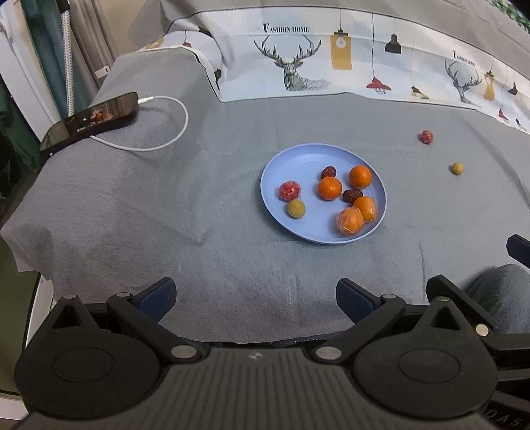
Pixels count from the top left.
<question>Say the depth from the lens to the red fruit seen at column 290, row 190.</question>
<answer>around 355 mm</answer>
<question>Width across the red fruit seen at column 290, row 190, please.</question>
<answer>around 30 mm</answer>
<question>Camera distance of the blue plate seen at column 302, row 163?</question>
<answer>around 407 mm</answer>
